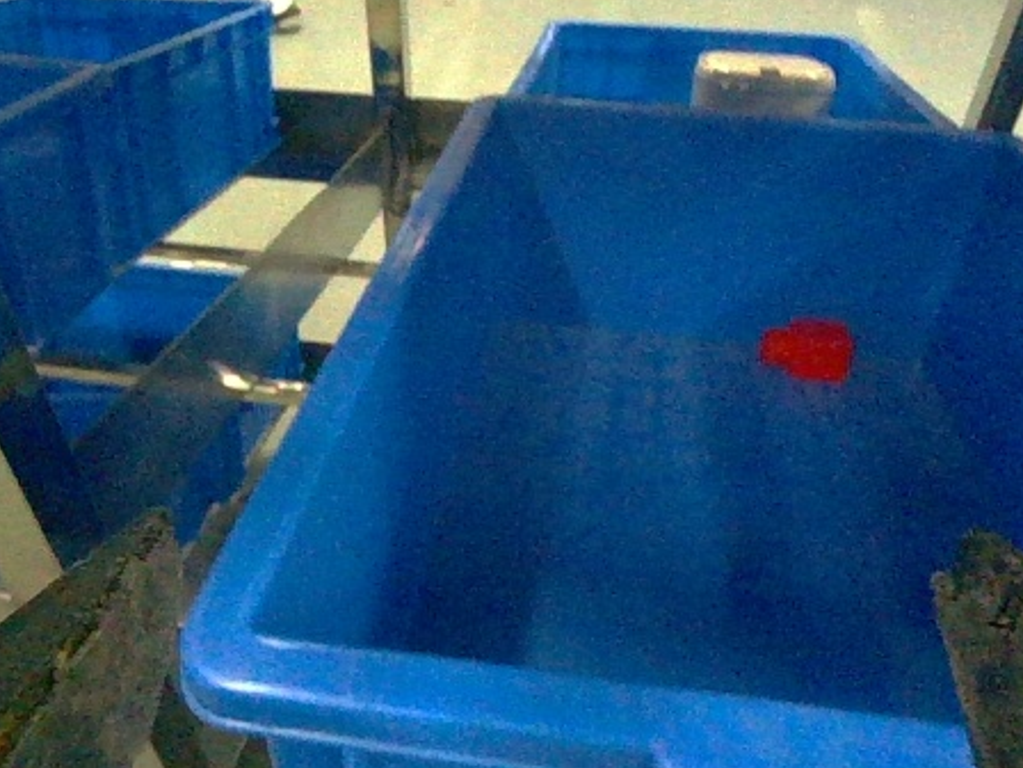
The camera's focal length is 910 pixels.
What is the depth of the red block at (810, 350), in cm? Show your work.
True size: about 6.4 cm
Edges: (759, 350), (855, 350)
Size in the image = 855 - 759 = 96 px
Distance = focal length * true size / size in the image = 910 * 6.4 / 96 = 60.7 cm
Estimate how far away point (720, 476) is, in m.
0.555
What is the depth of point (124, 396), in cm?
51.7
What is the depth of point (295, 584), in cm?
26.0
